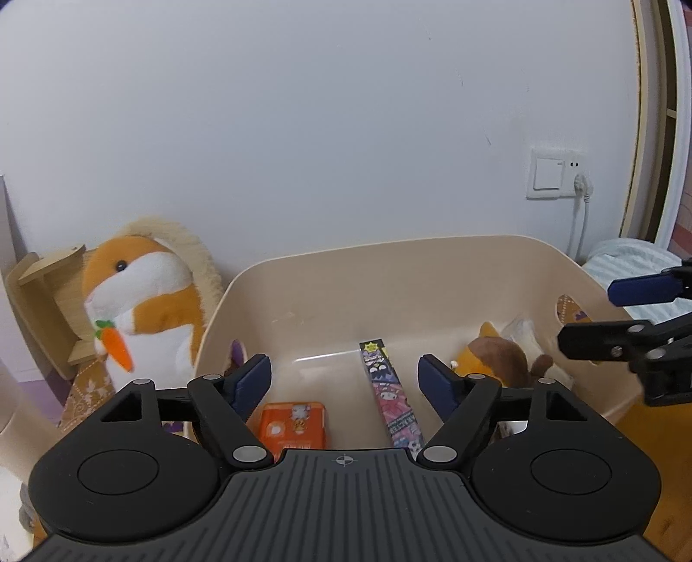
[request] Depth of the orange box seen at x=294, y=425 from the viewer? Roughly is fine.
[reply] 9in
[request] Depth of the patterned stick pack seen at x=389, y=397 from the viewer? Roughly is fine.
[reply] 10in
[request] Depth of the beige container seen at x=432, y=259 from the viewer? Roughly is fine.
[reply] 12in
